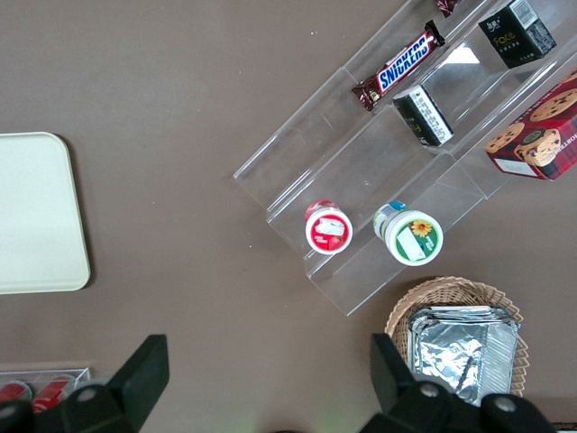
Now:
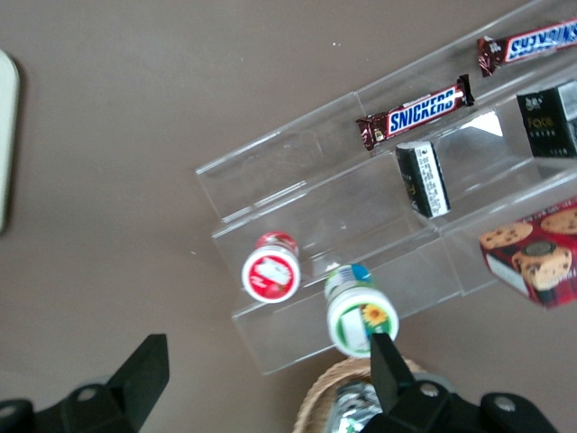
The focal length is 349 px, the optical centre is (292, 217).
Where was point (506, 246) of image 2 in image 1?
[507, 145]
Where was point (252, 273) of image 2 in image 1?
[314, 234]
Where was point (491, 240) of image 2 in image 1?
[494, 145]
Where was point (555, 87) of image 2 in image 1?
[507, 6]
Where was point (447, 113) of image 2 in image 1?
[425, 57]
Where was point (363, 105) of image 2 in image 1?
[353, 75]
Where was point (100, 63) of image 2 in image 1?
[127, 115]
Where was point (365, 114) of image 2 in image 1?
[357, 82]
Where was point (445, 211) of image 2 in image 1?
[450, 136]
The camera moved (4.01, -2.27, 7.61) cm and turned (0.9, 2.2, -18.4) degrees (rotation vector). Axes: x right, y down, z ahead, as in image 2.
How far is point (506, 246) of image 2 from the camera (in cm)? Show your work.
Match in image 1: (507, 145)
Lens distortion: small
Corrected for the turn = (507, 145) rotated by (-0.9, -2.2, 18.4) degrees = (499, 220)
Disparity in y = 220 − 246 = -26 px
Pixels from centre = 220 − 217 = 3 px
Depth = (focal length × move down − pixels from centre × move ahead) ÷ disparity = (349 × (-2.27) − 3 × 7.61) ÷ (-26) = (-792.23 − 22.83) ÷ (-26) = -815.06 ÷ (-26) = 31.3 cm
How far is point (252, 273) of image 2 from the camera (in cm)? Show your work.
Match in image 1: (314, 234)
Lens distortion: small
Corrected for the turn = (314, 234) rotated by (-0.9, -2.2, 18.4) degrees = (293, 243)
Disparity in x = 293 − 252 = 41 px
Pixels from centre = 293 − 292 = 1 px
Depth = (focal length × move right − pixels from centre × move ahead) ÷ disparity = (349 × 4.01 − 1 × 7.61) ÷ 41 = (1399.49 − 7.61) ÷ 41 = 1391.88 ÷ 41 = 33.9 cm
